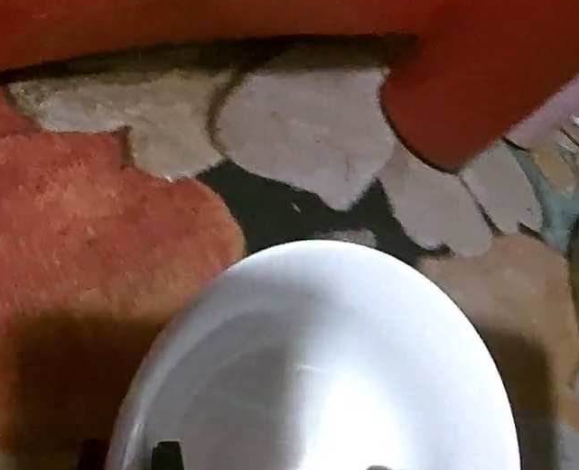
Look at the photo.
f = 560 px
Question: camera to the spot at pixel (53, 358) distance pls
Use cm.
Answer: Close to 14.9 centimetres.

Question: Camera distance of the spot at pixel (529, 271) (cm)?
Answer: Close to 28.8 centimetres.

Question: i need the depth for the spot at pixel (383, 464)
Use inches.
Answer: Estimated at 5.9 inches.

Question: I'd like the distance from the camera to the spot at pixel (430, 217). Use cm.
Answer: Roughly 26.0 centimetres.

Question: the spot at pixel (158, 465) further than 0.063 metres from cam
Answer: yes

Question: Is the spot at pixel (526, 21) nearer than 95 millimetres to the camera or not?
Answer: no

